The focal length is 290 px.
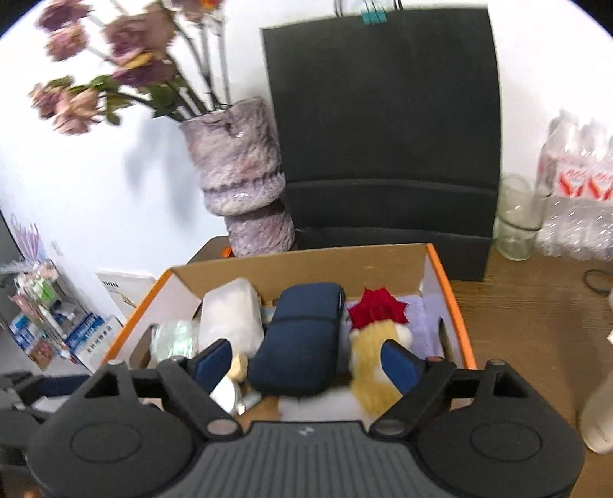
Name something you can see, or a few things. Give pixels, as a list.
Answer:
- yellow plush toy [376, 368]

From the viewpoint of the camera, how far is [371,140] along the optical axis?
0.274 meters

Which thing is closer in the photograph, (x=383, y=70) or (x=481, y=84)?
(x=481, y=84)

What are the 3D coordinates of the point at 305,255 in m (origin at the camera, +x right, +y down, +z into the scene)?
(-0.003, -0.023, 0.308)

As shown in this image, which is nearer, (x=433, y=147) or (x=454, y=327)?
(x=454, y=327)

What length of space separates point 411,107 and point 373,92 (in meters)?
0.042

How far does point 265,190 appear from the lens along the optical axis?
36.2 cm

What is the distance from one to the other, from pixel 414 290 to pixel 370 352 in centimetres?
13.0

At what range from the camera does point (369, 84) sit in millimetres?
238

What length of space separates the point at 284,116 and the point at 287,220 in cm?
17.4

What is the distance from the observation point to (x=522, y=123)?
0.876 ft

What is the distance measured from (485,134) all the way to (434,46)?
0.329 ft

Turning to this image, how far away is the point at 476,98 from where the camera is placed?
7.71 inches

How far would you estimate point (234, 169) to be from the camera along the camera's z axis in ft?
1.091

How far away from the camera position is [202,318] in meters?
0.289

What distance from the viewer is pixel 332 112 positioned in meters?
0.269

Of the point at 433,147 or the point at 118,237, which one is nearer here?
the point at 433,147

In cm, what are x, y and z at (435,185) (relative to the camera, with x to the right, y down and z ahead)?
(13.8, -9.8, 27.6)
